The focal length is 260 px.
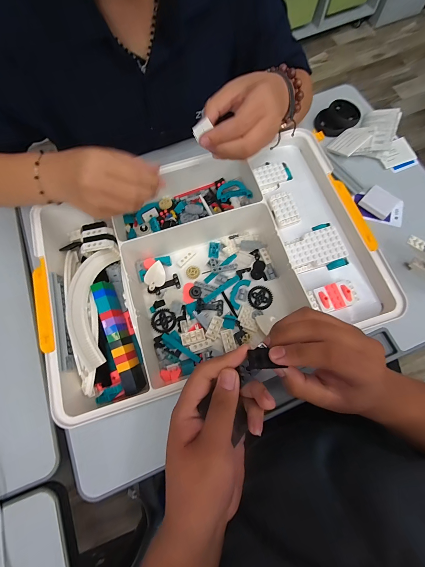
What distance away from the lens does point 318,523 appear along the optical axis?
239mm

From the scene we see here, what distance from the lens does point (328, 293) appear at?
0.322 m

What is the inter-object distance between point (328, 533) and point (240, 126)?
0.375m

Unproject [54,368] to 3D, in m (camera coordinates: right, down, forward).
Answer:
(-0.178, 0.096, 0.291)

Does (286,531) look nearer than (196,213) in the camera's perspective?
Yes

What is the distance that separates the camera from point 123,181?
0.265m

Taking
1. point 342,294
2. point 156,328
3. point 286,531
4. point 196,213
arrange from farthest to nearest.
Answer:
1. point 196,213
2. point 156,328
3. point 342,294
4. point 286,531

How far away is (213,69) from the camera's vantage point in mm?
387

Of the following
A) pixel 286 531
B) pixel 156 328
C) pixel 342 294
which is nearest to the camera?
pixel 286 531

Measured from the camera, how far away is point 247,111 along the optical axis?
242 mm

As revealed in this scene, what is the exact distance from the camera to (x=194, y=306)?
0.378m

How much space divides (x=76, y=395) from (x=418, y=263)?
503 millimetres

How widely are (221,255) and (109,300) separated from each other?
17.5cm

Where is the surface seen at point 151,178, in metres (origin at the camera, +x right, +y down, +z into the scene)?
(-0.067, -0.116, 0.284)

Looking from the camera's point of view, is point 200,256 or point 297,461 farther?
point 200,256

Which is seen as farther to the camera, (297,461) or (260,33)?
(260,33)

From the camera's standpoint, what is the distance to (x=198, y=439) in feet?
0.644

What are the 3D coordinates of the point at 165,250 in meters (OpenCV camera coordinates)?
(-0.074, -0.053, 0.409)

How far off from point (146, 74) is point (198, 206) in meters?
0.192

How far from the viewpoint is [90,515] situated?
0.870m

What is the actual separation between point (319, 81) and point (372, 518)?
183.0 centimetres

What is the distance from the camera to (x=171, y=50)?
349mm

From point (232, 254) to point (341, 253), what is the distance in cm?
14.9
